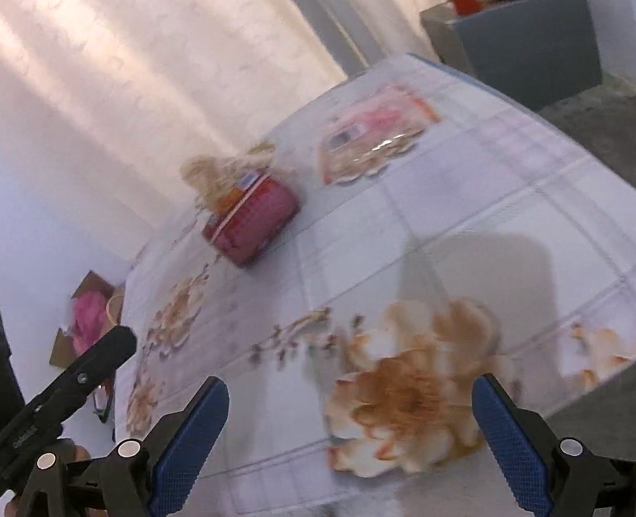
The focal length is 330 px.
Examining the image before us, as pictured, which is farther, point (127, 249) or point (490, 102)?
point (127, 249)

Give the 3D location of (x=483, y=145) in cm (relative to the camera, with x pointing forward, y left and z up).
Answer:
(24.1, -13.7, 10.0)

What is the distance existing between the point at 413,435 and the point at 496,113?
28.2 centimetres

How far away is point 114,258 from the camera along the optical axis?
1.218 metres

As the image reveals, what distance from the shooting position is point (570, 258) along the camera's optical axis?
0.492 ft

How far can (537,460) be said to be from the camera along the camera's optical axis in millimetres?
53

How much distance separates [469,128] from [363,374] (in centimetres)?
23.4

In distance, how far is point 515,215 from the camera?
7.44 inches

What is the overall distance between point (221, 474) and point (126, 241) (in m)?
1.309

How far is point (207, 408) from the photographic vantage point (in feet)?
0.291

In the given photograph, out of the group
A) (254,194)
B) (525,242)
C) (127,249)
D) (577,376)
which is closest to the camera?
(577,376)

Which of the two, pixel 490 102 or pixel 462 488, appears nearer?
pixel 462 488

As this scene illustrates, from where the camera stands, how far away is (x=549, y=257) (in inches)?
6.27

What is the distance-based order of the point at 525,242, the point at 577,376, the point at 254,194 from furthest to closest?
the point at 254,194, the point at 525,242, the point at 577,376

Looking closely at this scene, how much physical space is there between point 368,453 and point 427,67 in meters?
0.449

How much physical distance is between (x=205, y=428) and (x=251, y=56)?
103.6 cm

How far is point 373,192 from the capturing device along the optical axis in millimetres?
286

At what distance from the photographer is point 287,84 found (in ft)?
3.066

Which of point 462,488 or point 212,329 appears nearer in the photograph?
point 462,488

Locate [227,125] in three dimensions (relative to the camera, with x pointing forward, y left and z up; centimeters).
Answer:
(99.1, 30.5, 44.3)

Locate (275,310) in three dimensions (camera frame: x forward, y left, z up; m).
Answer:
(0.277, 0.037, -0.044)

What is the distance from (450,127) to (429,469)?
0.934 feet

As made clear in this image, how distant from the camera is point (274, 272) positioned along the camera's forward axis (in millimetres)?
307
